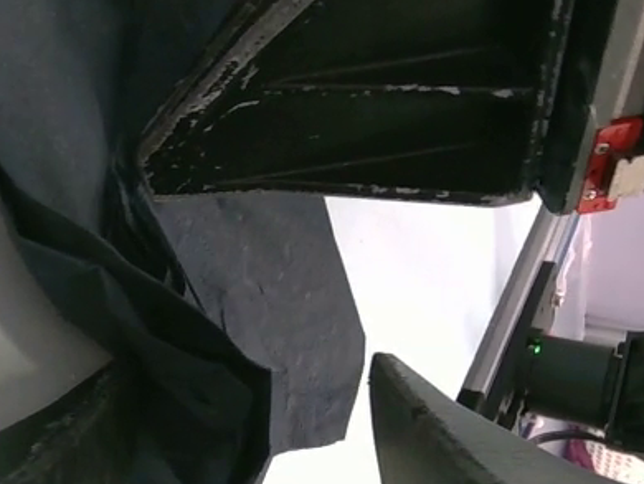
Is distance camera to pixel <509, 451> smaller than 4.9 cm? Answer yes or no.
No.
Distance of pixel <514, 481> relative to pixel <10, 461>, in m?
Approximately 0.065 m.
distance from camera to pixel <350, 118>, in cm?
Approximately 12.9 cm.
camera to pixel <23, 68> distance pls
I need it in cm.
Approximately 11.4 cm.
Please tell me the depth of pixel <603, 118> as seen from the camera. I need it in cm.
Approximately 11.3 cm.
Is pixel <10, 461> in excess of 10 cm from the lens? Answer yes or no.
No.
